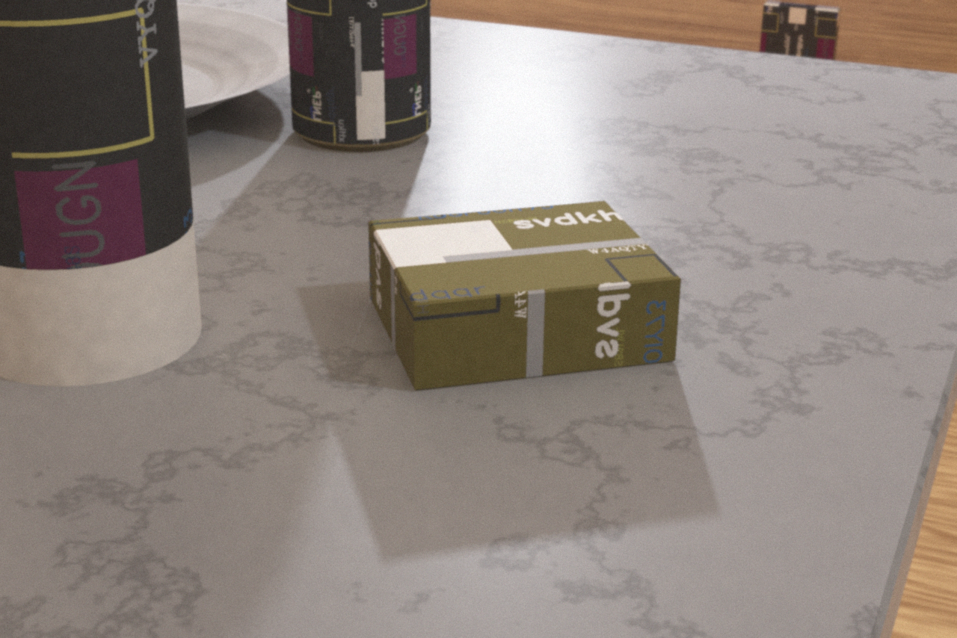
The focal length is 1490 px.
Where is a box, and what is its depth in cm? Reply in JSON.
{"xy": [520, 293], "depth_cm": 46.8}
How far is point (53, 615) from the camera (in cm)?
36.4
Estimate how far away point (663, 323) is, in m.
0.486
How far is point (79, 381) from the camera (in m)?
0.474
